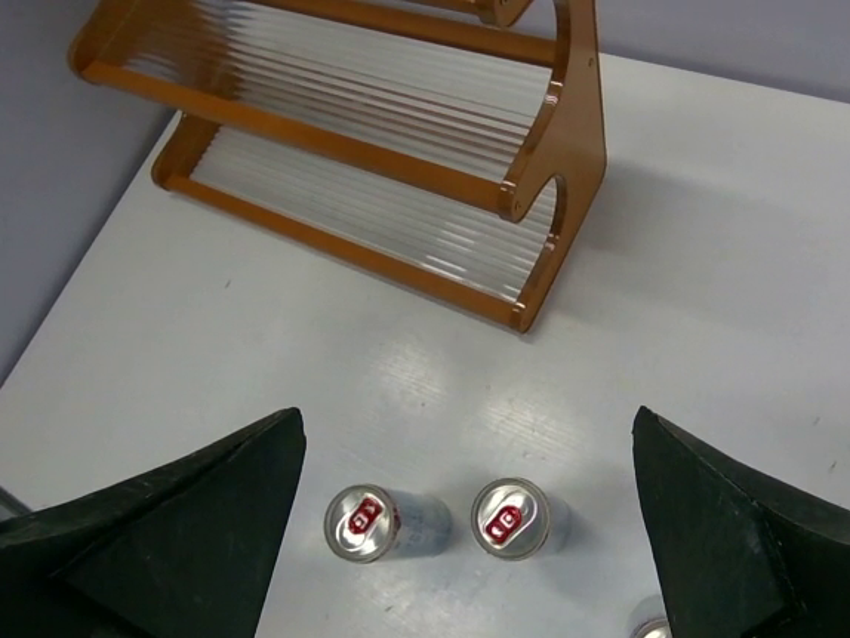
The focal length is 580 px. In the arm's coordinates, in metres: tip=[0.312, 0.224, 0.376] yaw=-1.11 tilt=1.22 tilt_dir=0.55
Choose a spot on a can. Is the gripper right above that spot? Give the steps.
Can: at (373, 524)
Spot straight below the gripper: (594, 513)
Gap right in the picture ≈ -0.134 m
Gap up in the picture ≈ -0.014 m
Picture right, in the arm's axes = (cos(yaw), sin(yaw)) = (cos(-1.11), sin(-1.11)) = (0.445, -0.896)
Picture up, in the arm's axes = (-sin(yaw), cos(yaw)) = (0.896, 0.445)
Move = gap right × picture right + gap up × picture up = -0.134 × (0.445, -0.896) + (-0.014) × (0.896, 0.445) = (-0.072, 0.114) m
Goal = tip + move = (0.312, 0.224) + (-0.072, 0.114) = (0.240, 0.338) m
Distance to move = √((-0.072)² + 0.114²) = 0.135 m
Lined up (within 0.02 m)? 0.135 ≥ 0.02, so no
